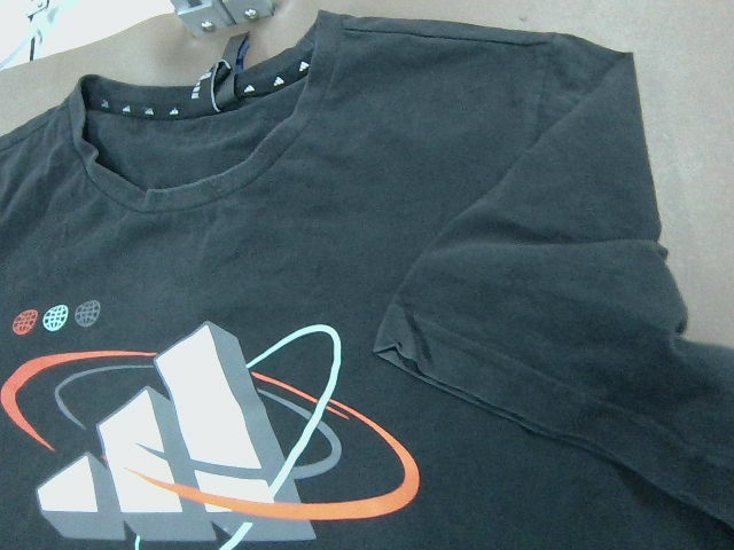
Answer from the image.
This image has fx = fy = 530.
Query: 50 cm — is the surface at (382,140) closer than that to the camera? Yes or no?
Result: Yes.
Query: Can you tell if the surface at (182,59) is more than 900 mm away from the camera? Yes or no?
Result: No.
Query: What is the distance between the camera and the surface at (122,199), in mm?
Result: 345 mm.
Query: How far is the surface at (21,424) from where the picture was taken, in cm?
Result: 31 cm.
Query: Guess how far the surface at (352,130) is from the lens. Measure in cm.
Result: 32 cm.
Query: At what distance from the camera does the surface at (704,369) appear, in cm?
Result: 19 cm.
